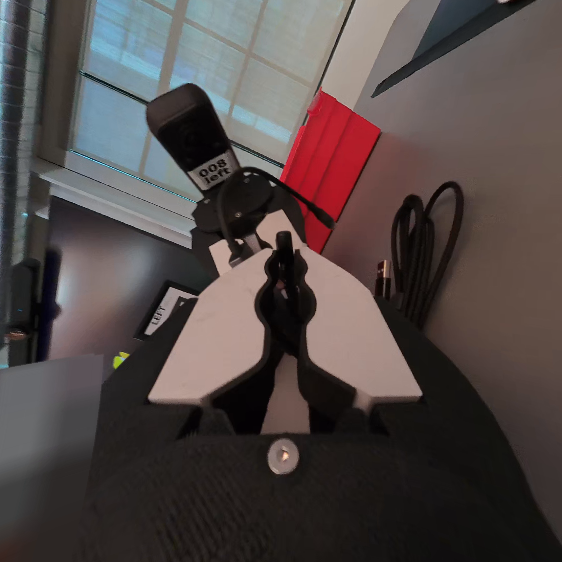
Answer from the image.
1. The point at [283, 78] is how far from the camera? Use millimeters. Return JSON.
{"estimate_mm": 2443}
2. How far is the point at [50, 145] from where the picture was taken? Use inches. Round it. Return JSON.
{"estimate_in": 104}
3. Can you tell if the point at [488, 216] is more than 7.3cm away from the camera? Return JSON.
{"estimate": true}
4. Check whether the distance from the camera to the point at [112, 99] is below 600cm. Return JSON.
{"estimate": true}
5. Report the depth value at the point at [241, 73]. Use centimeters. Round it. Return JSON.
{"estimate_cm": 244}
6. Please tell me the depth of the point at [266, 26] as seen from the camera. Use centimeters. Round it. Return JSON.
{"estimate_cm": 228}
